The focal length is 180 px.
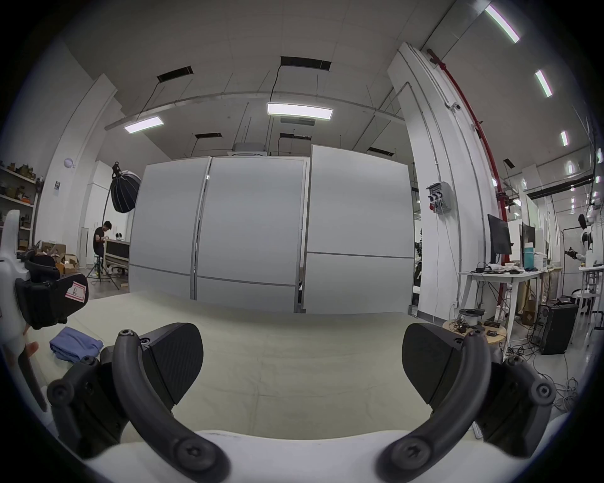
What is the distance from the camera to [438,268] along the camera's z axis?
1.94m

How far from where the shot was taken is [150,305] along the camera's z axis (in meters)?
0.78

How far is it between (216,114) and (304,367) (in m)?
7.21

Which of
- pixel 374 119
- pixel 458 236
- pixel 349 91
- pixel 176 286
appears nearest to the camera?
pixel 176 286

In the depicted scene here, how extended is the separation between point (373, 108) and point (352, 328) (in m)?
4.72

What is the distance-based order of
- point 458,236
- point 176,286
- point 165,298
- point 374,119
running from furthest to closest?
point 374,119, point 458,236, point 176,286, point 165,298

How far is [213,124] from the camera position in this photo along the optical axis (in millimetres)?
5325

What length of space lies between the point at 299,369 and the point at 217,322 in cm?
53.5

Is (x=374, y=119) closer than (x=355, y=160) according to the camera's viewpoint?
No

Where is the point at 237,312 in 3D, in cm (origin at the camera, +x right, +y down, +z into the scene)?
(-40.5, 44.6, 103.0)

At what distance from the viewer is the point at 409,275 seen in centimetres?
167.2

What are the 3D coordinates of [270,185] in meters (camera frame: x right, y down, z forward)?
(-0.297, -0.541, 1.639)

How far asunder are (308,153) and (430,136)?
20.542 feet

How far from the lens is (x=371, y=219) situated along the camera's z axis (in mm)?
1684

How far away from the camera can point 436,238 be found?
2028 mm

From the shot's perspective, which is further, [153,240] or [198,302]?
[153,240]

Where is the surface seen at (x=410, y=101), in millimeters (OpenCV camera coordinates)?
(2050, -2654, 2274)

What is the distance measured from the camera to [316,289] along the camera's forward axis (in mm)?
1566

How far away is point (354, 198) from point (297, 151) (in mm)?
6794

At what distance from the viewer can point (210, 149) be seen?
23.064 ft

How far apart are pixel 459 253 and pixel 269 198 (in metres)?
2.24

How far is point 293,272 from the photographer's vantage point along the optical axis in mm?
1579

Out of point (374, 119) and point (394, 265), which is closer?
point (394, 265)
